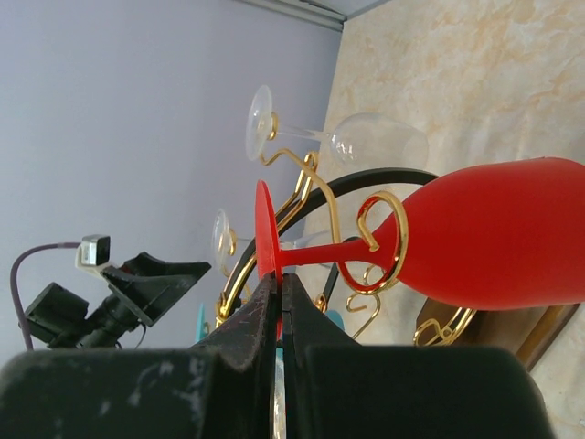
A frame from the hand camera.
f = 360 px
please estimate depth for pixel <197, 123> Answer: around 0.806 m
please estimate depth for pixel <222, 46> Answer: around 0.774 m
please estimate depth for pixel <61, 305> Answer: around 0.500 m
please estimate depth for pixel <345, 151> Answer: around 0.365 m
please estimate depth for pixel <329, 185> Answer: around 0.263 m
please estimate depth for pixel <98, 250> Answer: around 0.495 m
